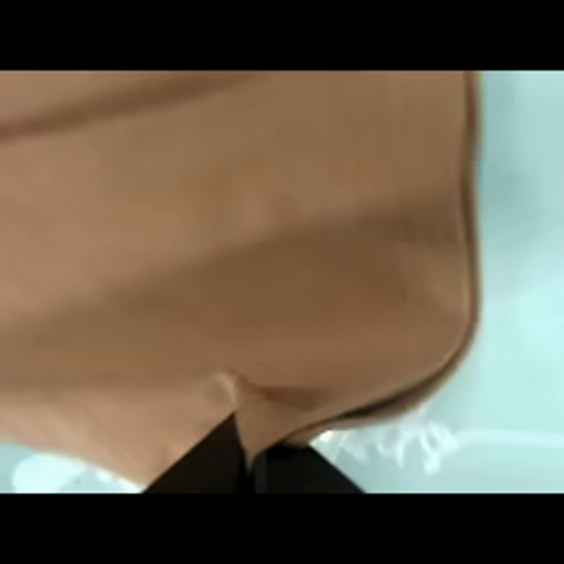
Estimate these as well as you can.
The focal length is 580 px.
Which has the larger distance to the camera, the point at (454, 467) or the point at (557, 389)?
the point at (454, 467)
I'd like the distance from the camera to the point at (479, 472).
21.5 centimetres
Guess how far the point at (524, 459) is from the lens.
20.3 centimetres
Please determine how far apart the point at (562, 283) and the point at (514, 472) are.
7.7 centimetres
Estimate, in the real 3D scene, the distance from the point at (454, 467) to the point at (557, 389).
5.3 centimetres
i need the depth for the point at (537, 462)
20.1 centimetres
